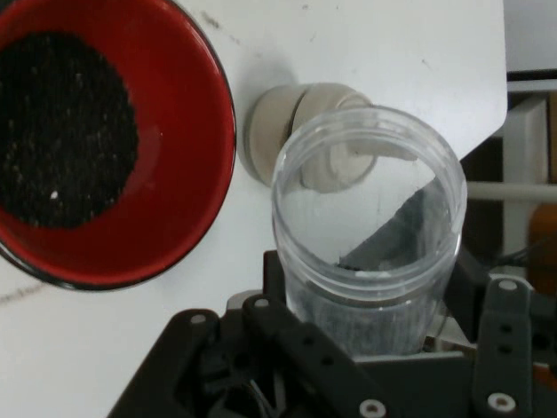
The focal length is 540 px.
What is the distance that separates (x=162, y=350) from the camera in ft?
0.410

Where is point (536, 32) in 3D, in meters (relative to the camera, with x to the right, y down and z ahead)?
(0.505, -0.348, 1.064)

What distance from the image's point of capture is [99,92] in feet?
0.965

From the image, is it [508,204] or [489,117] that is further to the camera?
[508,204]

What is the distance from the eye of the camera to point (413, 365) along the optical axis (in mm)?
117

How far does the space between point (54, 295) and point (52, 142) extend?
0.299 feet

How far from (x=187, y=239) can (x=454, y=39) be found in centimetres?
50.5

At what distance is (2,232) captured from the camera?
22.9cm

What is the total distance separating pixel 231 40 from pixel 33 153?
0.575 feet

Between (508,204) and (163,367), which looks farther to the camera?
(508,204)

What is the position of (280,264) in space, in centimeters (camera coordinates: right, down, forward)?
(0.1, 1.9, 17.7)

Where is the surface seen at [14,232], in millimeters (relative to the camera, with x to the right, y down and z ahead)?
(-117, 11, 241)

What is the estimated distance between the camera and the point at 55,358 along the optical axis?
313mm

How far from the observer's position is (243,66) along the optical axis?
1.306 ft

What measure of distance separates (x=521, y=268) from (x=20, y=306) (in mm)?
1255

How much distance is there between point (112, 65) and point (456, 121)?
0.506 m

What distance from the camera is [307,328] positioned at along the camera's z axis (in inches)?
4.70

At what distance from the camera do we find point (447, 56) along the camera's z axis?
0.653m

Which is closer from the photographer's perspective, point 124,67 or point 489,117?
point 124,67

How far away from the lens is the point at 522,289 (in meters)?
0.150

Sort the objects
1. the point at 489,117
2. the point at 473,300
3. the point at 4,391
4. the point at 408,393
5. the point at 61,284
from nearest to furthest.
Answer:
the point at 408,393, the point at 473,300, the point at 61,284, the point at 4,391, the point at 489,117

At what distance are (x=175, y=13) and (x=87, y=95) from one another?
6.4 cm

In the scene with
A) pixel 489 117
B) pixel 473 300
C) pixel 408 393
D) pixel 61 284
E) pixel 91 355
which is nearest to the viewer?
pixel 408 393
